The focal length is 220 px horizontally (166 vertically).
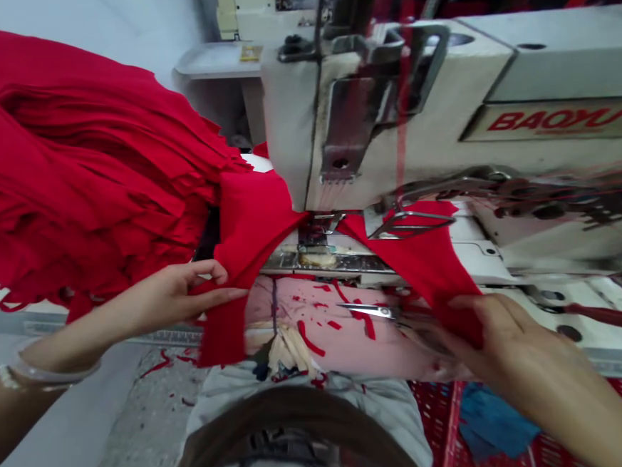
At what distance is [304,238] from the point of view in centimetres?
27.4

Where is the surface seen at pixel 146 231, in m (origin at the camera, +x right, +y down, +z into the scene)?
(-0.228, -0.003, 0.274)

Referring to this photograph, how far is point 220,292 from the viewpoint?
8.45 inches

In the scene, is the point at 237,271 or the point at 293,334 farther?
the point at 293,334

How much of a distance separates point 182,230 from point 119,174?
0.140 metres

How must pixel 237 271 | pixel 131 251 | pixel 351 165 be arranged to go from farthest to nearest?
pixel 131 251, pixel 237 271, pixel 351 165

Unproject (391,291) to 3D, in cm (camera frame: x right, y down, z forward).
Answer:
(10.8, 10.6, 33.5)

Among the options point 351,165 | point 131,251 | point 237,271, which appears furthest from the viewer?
point 131,251

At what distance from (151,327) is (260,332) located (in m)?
0.140

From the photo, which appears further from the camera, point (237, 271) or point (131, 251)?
point (131, 251)

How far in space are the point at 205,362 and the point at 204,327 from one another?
1.40 inches

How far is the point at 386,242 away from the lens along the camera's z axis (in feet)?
0.834

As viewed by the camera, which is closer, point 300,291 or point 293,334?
point 293,334

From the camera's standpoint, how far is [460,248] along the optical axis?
280 millimetres

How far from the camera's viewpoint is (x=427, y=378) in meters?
0.312

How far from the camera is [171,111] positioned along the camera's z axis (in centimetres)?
27.1

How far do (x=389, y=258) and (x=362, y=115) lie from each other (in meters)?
0.198

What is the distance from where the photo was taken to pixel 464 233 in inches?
11.83

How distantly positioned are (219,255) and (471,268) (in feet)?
0.913

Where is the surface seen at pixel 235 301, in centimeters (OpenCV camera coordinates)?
(-7.9, 9.3, 22.2)

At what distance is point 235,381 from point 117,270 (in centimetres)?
31.8

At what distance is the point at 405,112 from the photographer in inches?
3.71

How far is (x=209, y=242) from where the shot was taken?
392 millimetres
